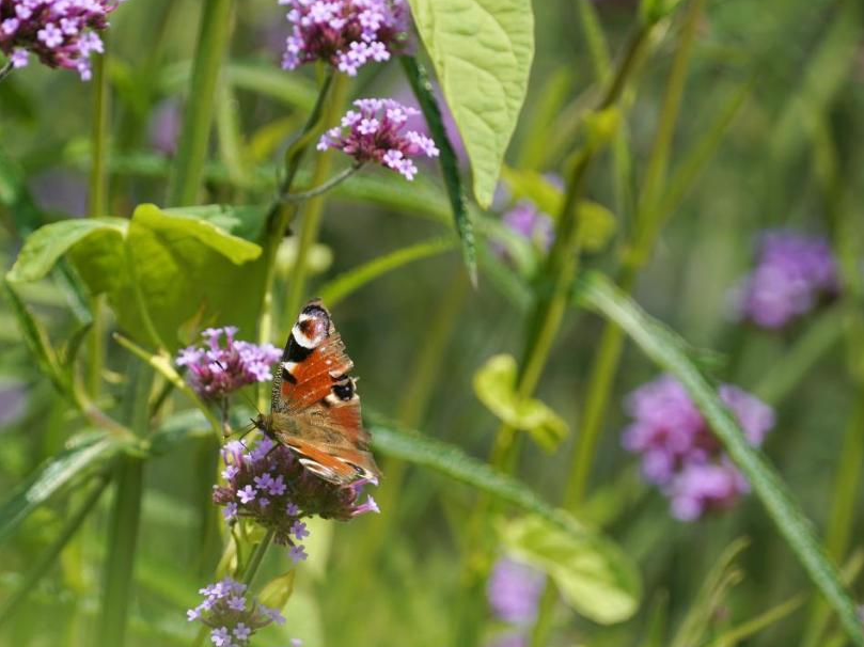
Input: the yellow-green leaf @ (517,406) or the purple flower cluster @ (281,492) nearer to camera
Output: purple flower cluster
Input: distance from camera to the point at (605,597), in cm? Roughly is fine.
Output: 59
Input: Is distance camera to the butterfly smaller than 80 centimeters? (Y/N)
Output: Y
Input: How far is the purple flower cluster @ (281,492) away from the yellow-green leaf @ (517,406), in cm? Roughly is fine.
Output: 16
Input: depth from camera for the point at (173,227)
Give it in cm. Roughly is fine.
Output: 45
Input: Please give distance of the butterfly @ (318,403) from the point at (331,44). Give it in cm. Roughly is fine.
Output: 7
